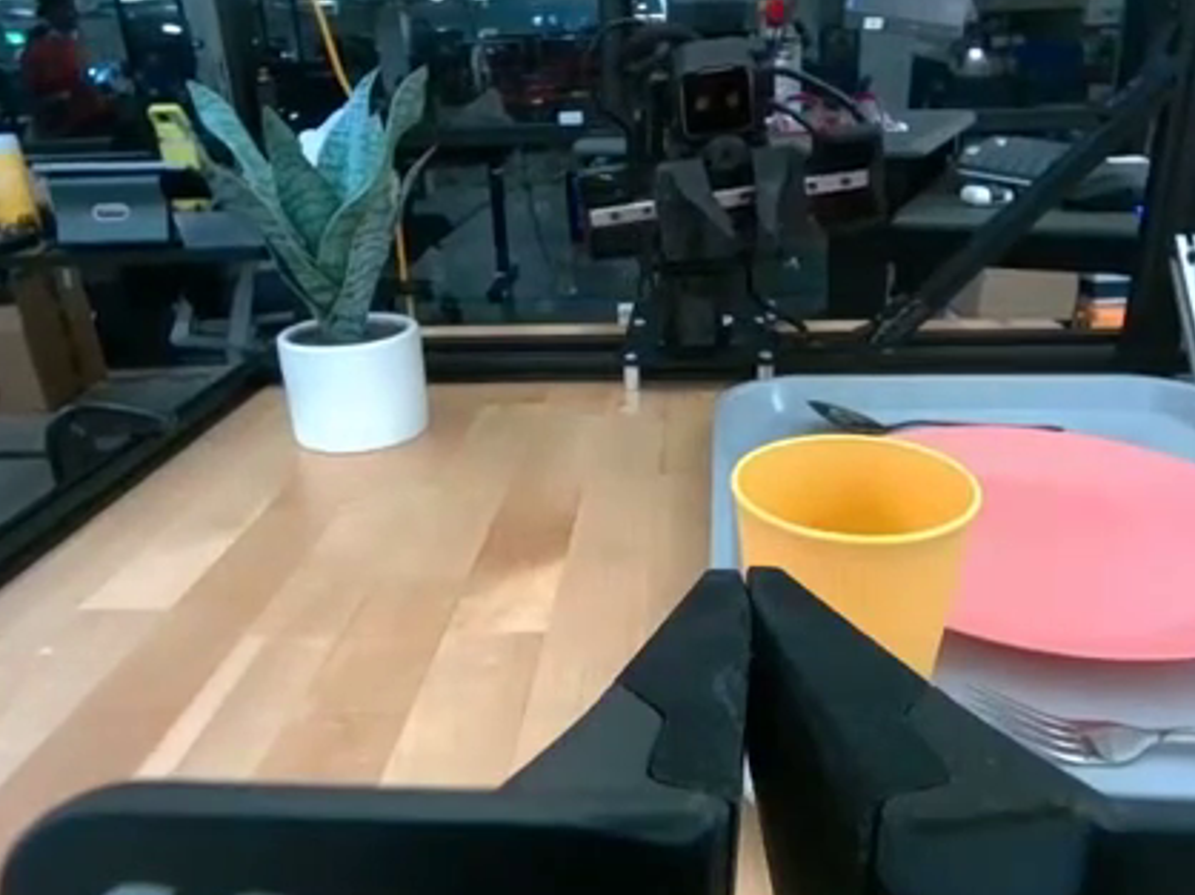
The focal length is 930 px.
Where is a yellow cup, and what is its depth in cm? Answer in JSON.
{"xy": [859, 507], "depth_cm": 32.6}
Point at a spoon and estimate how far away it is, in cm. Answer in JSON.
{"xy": [847, 413], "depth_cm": 63.4}
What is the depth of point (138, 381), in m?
2.910
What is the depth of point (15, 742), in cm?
34.2
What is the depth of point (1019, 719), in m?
0.348
